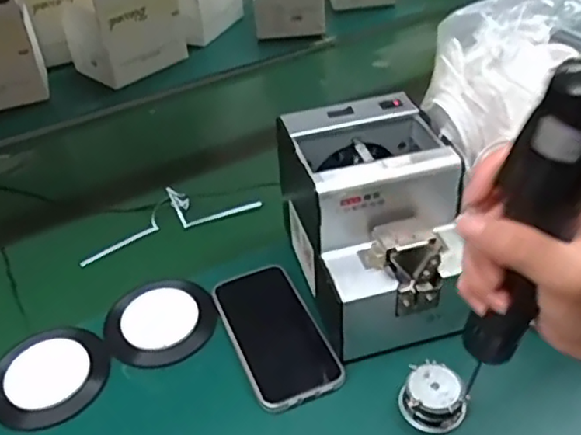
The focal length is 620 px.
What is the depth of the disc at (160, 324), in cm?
55.8
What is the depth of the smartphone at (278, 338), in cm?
54.3
